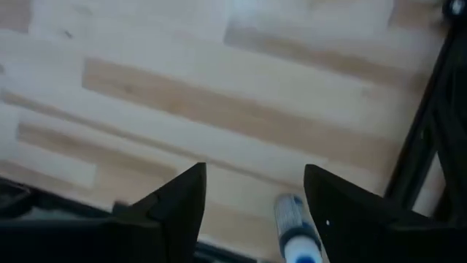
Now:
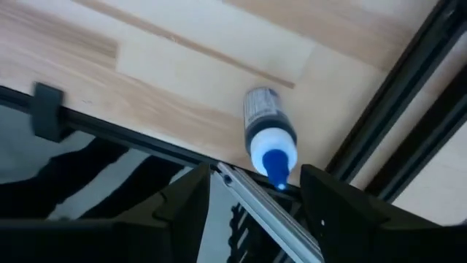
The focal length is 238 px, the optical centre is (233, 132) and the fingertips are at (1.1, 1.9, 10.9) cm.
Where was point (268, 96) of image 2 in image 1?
[294, 206]
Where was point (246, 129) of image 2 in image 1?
[279, 234]
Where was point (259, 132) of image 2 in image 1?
[290, 239]
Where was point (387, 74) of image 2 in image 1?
[391, 178]
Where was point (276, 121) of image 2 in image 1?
[301, 229]
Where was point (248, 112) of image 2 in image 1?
[279, 219]
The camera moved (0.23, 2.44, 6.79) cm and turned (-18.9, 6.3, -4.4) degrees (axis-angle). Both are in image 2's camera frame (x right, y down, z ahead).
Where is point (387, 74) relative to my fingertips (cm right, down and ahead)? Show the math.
Match in image 1: (391, 178)
Lens distortion: small
With the camera's turn undone = (391, 178) rotated by (18.9, -6.3, 4.4) degrees = (353, 108)
Shift in x = 353 - 387 = -34 px
Pixels from centre = 353 - 233 = 120 px
Depth = (focal length * move right - pixels from centre * move ahead) / shift = (238 * 0.23 - 120 * 6.79) / (-34) = (54.74 - 814.8) / (-34) = -760.06 / (-34) = 22.4 cm
Right of the camera: about 14.7 cm
Down from the camera: about -5.6 cm
From the fingertips = (right, down, depth) - fingertips = (14.7, -5.6, 22.4) - (1.1, 1.9, 10.9) = (13.6, -7.5, 11.5) cm
Between the fingers? no
